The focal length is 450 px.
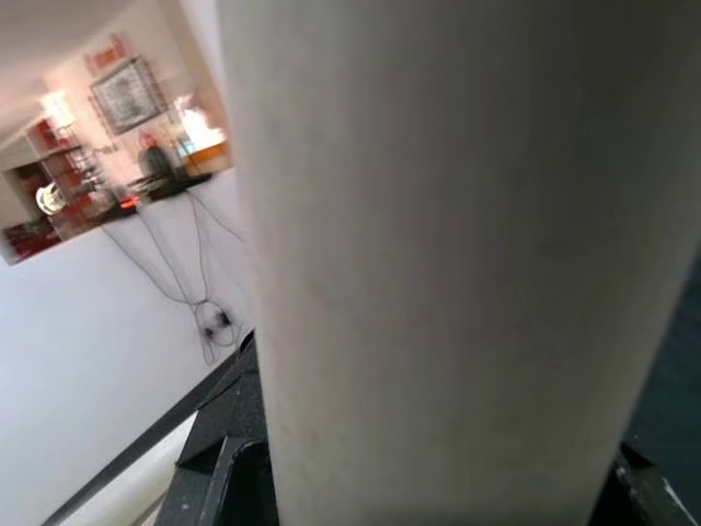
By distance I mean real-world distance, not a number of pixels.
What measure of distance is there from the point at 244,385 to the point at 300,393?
1.7 cm

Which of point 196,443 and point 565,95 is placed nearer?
point 565,95

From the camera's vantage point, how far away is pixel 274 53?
43 millimetres

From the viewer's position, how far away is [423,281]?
1.78 inches

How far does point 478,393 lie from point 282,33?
1.70 inches

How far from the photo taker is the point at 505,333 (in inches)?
1.83

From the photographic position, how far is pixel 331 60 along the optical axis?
0.040m

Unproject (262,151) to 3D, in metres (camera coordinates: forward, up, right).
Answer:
(0.048, 0.011, -0.010)

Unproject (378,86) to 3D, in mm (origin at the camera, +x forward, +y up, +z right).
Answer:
(40, 15, 2)

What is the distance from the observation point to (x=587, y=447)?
5.7 centimetres

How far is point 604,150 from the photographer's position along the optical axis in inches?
1.57

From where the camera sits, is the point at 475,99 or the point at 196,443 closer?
the point at 475,99

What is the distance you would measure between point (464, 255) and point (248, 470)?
0.045 m

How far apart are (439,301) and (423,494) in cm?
3.0

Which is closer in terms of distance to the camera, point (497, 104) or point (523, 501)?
point (497, 104)

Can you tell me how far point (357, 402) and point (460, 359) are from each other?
0.046 ft

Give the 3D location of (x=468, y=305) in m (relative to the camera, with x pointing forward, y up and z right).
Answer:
(0.045, -0.005, 0.012)

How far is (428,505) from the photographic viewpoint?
0.059 meters

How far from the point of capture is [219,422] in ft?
0.215

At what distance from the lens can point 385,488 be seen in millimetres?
58

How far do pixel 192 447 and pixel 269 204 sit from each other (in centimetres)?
3.9
